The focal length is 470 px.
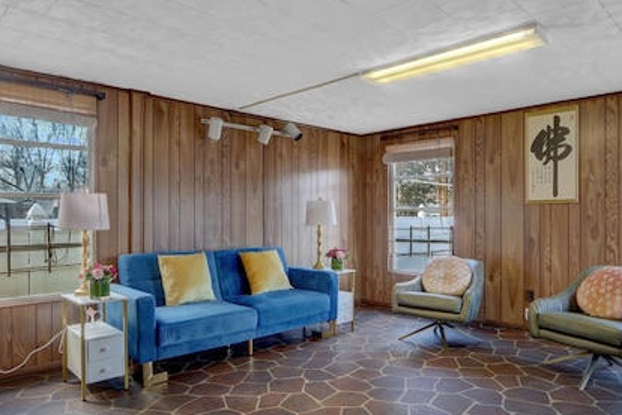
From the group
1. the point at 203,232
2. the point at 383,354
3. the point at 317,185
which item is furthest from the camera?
the point at 317,185

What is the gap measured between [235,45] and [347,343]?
9.56 ft

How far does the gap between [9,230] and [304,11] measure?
3148mm

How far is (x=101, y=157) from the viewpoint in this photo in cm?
427

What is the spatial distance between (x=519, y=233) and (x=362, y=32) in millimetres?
3134

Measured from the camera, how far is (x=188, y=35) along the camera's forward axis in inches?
123

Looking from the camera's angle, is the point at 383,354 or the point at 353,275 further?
the point at 353,275

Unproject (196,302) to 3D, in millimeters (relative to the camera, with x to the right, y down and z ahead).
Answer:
(-999, 841, 4156)

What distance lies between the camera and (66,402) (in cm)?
325

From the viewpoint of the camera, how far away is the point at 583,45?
10.4ft

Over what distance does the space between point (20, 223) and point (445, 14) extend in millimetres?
3748

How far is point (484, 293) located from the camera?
5.27 metres

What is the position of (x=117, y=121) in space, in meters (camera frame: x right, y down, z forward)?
(-1.74, -0.78, 4.38)

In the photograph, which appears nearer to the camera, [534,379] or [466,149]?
[534,379]

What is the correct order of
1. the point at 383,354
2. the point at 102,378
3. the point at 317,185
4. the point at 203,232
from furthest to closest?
the point at 317,185 > the point at 203,232 > the point at 383,354 > the point at 102,378

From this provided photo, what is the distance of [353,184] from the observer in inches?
257

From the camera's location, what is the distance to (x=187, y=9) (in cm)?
276

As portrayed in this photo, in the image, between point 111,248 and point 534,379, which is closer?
point 534,379

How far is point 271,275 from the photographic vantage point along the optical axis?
4.78m

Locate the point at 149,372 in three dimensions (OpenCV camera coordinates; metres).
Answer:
(-1.18, 1.21, 3.49)

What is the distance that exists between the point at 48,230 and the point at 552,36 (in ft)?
14.2

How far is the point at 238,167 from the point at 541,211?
10.9ft

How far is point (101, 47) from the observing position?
3372 mm
